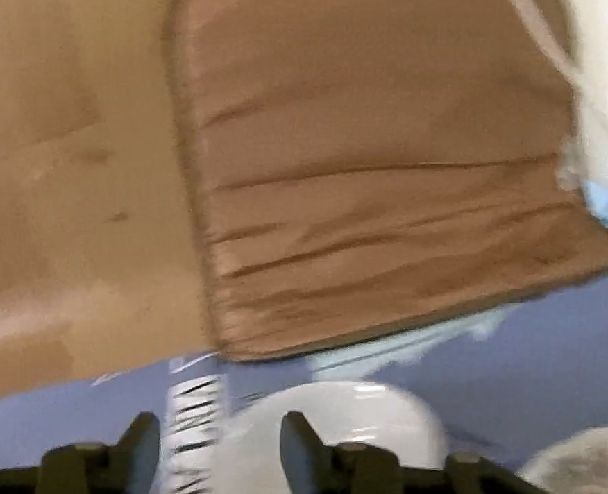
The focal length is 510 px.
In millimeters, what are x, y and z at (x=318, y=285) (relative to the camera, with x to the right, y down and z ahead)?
(12, 31, 425)

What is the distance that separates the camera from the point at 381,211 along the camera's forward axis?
43.8cm

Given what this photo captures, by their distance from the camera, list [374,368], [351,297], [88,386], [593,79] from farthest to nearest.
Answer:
[593,79] → [351,297] → [88,386] → [374,368]

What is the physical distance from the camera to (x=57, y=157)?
391 mm

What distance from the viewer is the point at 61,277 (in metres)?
0.420

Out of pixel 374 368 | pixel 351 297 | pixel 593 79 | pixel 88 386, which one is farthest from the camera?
pixel 593 79

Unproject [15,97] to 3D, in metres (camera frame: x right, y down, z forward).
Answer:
(-0.229, -0.129, 0.366)

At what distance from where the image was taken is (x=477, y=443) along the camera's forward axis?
23.0 centimetres

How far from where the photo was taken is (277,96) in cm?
39.7

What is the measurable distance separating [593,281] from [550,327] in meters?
0.082

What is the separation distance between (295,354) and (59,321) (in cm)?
22.1

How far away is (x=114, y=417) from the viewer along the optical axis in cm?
31.7

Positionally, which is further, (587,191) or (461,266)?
(587,191)

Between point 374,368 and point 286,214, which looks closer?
point 374,368

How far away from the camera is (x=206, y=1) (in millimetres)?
368

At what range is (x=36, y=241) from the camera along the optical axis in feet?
1.334

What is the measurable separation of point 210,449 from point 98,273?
0.727 ft

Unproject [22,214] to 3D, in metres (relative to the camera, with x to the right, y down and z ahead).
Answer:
(-0.238, -0.032, 0.398)

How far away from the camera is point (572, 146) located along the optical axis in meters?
0.470

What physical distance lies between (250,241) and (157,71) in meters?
0.159

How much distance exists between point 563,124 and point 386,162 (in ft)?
0.656

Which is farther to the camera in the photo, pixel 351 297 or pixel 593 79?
pixel 593 79

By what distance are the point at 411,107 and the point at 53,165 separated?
11.82 inches
